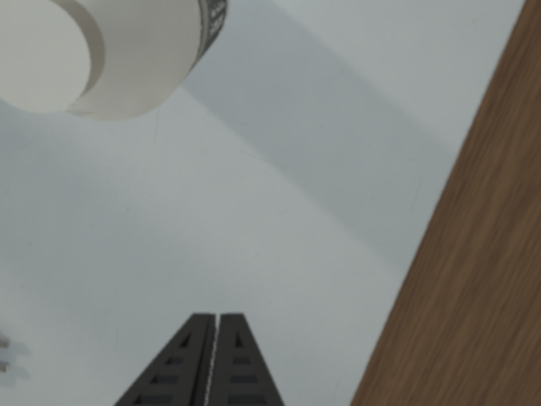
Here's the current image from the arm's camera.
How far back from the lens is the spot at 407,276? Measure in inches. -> approx. 52.6 inches
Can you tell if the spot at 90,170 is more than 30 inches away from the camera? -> nope
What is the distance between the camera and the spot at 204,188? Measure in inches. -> approx. 13.8 inches
